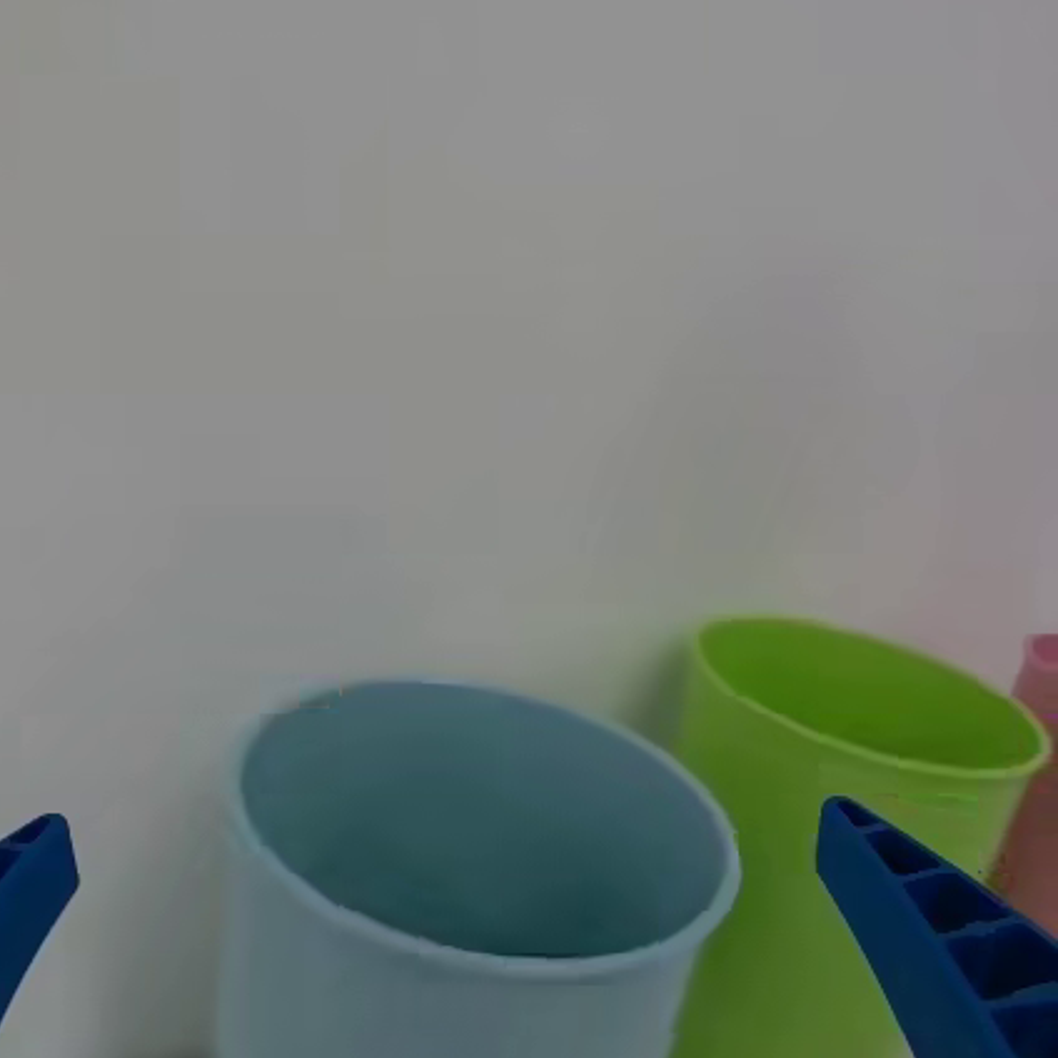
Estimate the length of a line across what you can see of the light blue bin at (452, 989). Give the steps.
True size ≈ 14.4 cm
Opposite edges: (220, 1010), (668, 1040)
Size in the image = √((668 - 220)² + (1040 - 1010)²) = 449 px
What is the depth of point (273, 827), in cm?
35.5
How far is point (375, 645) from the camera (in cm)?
44.2
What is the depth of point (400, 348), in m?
0.403
